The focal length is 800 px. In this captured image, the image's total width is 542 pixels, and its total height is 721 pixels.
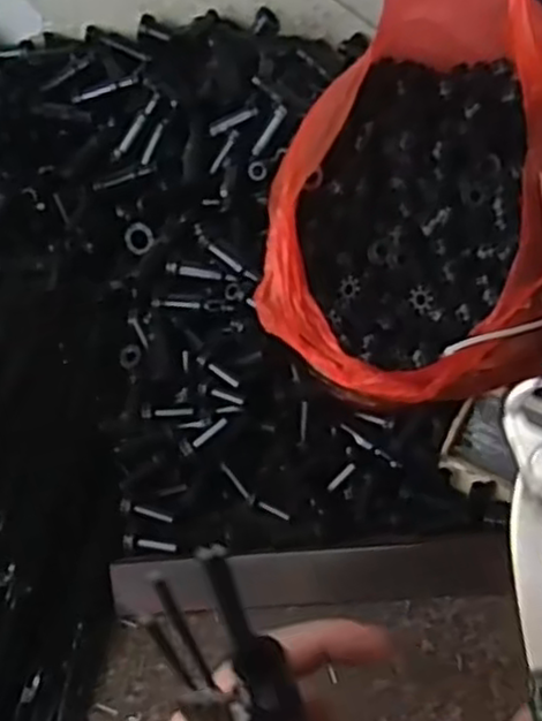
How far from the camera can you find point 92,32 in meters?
0.796

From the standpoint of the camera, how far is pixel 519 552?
242 millimetres

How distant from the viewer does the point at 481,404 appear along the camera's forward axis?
1.914ft

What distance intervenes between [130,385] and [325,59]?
0.383m

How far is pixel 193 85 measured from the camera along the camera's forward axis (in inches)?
28.85

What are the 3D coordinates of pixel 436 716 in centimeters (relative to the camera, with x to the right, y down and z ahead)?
(10.0, 21.8, 45.5)

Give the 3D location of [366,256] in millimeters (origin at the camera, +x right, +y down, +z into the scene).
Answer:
(66, -67, 582)

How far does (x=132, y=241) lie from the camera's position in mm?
665

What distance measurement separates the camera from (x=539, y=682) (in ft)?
0.795

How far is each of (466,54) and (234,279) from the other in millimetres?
241

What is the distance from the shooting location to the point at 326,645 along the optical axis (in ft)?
0.762

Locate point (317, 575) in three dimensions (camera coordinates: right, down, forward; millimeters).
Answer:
(30, 144, 503)

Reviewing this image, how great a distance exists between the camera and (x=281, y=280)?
559 mm

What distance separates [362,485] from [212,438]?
0.110m

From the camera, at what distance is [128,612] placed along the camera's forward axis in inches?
19.64
